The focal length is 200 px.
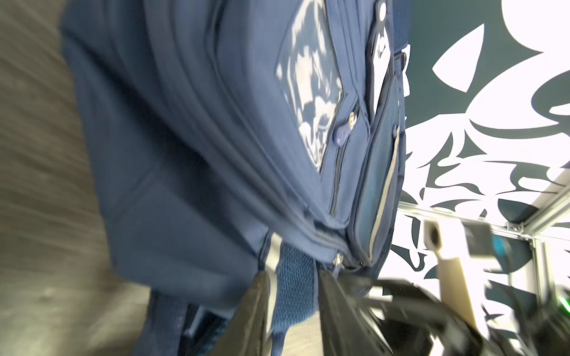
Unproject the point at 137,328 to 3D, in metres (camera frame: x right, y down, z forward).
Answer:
(-0.078, 0.075, 0.102)

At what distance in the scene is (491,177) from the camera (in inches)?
21.28

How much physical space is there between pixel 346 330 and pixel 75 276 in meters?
0.106

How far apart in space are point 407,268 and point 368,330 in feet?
2.342

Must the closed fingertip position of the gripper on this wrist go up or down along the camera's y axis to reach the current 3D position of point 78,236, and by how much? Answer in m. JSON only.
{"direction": "up", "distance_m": 0.026}

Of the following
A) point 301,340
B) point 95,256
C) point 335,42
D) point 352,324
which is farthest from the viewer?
point 301,340

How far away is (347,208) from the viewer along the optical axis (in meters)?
0.173

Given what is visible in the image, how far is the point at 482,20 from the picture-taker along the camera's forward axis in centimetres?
29.7

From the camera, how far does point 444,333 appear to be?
14.7 cm

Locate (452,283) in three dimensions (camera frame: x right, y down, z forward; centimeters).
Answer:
(14.7, 9.5, 18.0)

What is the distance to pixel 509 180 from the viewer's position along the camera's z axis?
52.6 centimetres

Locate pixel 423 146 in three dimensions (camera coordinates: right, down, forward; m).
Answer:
(0.365, -0.066, 0.544)

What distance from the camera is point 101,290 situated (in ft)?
0.289

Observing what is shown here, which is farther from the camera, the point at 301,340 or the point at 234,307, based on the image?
the point at 301,340

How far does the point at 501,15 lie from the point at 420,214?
67.2 centimetres

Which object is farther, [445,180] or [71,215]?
[445,180]

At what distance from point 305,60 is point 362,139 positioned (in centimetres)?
12.1

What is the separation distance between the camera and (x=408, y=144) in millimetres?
555

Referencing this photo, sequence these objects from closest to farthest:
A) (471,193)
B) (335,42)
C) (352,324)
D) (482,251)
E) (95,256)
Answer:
(352,324) < (95,256) < (335,42) < (482,251) < (471,193)

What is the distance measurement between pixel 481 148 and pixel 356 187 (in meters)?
0.497

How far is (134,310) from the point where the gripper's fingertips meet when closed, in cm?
7.9

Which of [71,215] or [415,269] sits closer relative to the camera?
[71,215]

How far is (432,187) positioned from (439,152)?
0.187 metres

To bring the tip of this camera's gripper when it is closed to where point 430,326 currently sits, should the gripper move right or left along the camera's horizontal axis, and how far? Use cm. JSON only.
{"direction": "right", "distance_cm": 10.9}

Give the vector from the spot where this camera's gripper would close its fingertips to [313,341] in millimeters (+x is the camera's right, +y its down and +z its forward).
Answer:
(37, 198, 216)

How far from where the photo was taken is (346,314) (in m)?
0.067

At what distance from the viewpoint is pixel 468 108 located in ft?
1.355
